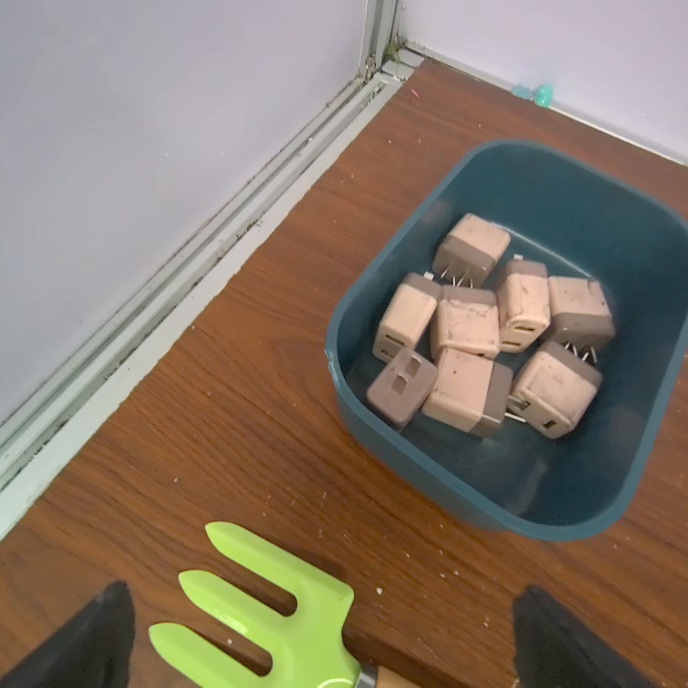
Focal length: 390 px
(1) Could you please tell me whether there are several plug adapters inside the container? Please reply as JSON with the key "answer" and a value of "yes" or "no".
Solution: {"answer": "yes"}
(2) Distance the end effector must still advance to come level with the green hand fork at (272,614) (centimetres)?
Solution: 5.8
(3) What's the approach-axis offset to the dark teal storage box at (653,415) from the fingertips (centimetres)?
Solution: 9.7
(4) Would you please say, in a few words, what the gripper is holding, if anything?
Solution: Nothing
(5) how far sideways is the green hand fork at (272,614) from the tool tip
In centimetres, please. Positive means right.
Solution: -2.2
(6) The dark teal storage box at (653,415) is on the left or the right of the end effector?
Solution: right
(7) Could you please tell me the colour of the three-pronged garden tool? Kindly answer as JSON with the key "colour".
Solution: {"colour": "lime green"}
